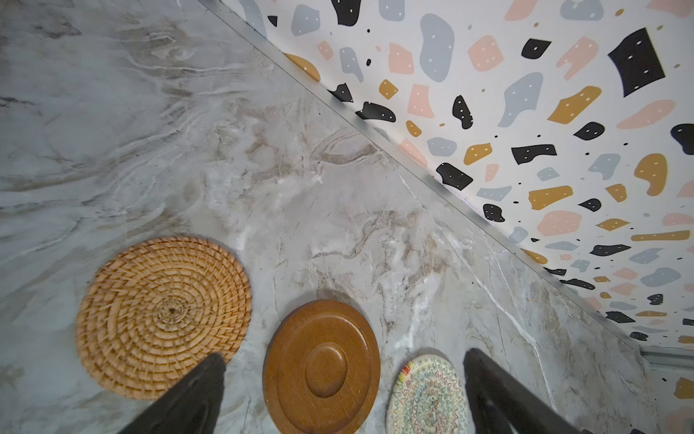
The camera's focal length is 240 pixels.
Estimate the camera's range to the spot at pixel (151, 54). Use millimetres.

222 mm

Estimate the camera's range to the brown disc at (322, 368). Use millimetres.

217 mm

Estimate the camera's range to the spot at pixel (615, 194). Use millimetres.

310 mm

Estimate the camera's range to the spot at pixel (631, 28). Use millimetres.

194 mm

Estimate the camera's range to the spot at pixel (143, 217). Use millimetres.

190 mm

